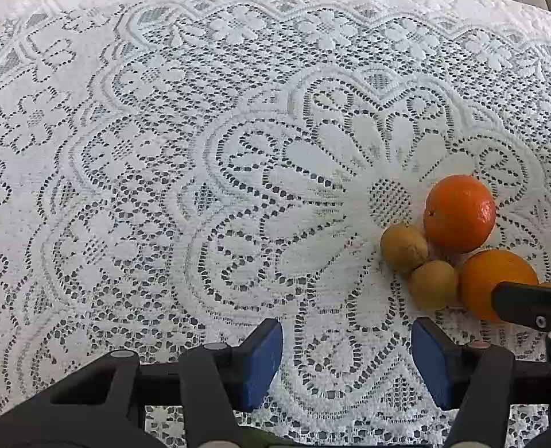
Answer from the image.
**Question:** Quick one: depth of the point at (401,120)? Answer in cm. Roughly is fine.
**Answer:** 28 centimeters

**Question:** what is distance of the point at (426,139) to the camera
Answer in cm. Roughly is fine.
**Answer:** 28 centimeters

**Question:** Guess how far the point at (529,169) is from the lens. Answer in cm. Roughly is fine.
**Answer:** 27 centimeters

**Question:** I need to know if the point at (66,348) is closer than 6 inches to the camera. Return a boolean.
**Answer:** false

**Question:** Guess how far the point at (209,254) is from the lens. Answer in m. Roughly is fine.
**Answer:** 0.24 meters

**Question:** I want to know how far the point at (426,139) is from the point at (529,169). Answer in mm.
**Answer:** 81 millimeters

